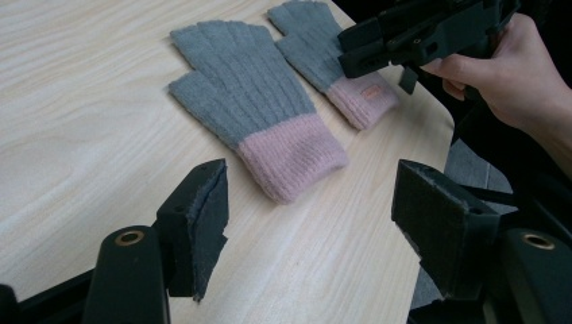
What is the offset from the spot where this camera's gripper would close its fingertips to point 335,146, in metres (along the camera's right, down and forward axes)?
(0.028, -0.019, 0.109)

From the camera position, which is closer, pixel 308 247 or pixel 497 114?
pixel 308 247

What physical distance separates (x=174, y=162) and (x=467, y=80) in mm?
245

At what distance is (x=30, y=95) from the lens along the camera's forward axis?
164 millimetres

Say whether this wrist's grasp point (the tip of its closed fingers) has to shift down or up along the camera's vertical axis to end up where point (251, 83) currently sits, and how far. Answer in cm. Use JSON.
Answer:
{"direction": "up", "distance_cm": 6.9}

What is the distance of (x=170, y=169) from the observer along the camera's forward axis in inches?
7.16

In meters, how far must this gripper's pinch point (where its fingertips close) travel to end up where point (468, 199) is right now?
0.05

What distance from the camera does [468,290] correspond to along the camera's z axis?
0.236 feet

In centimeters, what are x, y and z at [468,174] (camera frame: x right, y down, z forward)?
(94.5, 6.5, 150.6)

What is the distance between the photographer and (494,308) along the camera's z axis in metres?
0.07

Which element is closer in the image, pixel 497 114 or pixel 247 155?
pixel 247 155

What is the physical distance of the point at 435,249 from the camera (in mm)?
80

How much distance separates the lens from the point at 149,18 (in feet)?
0.74

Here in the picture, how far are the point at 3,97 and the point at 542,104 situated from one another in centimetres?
37.7

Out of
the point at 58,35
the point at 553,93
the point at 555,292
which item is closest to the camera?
the point at 555,292

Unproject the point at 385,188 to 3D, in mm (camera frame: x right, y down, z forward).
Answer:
(88, 23, 260)

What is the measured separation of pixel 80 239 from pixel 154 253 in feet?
0.38

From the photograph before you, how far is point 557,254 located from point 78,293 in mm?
99

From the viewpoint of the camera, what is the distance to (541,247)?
6.0 cm

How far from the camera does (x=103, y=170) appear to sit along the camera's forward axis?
16.4 cm

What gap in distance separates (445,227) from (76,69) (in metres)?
0.22

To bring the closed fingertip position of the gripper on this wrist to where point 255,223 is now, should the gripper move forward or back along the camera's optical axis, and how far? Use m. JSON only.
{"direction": "forward", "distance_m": 0.078}

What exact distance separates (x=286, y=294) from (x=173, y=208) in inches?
5.25

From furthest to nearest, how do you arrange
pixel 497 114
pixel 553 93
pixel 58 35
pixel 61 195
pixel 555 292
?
pixel 497 114
pixel 553 93
pixel 58 35
pixel 61 195
pixel 555 292

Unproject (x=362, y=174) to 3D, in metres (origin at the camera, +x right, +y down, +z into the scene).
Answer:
(0.066, 0.011, 0.255)

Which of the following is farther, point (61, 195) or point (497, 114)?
point (497, 114)

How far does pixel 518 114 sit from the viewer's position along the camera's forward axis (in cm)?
25.4
